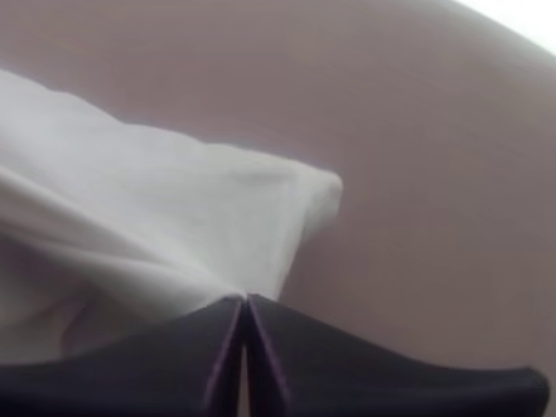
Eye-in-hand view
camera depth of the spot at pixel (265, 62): 209 millimetres
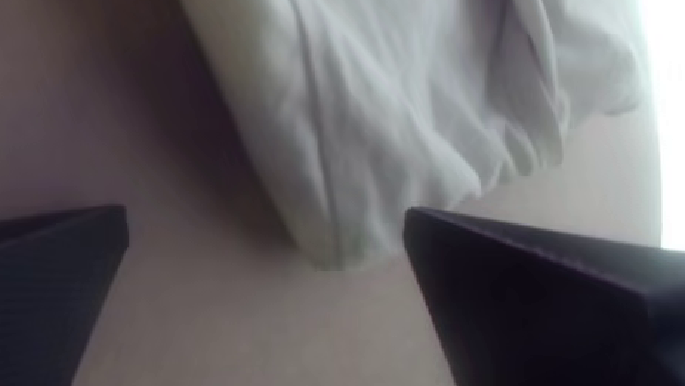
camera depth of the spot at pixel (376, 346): 186 millimetres
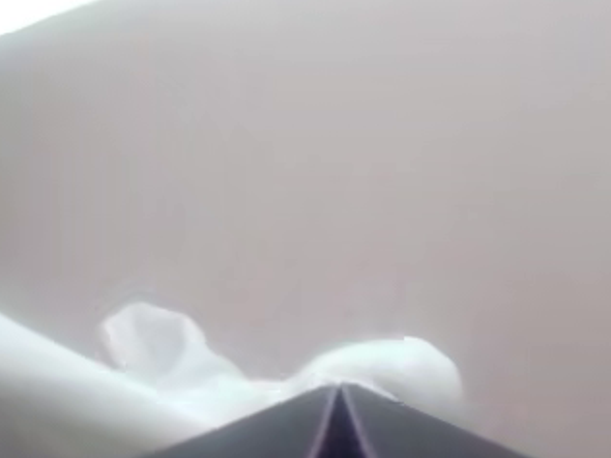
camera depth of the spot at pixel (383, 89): 421 millimetres
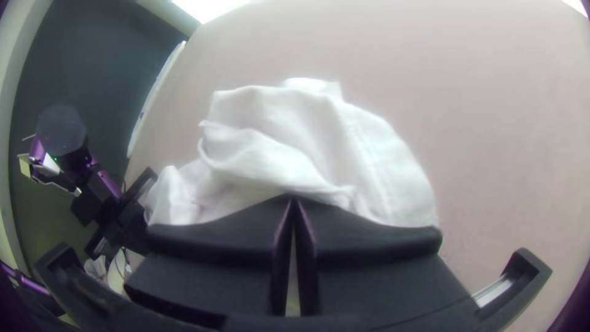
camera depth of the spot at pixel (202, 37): 529 millimetres
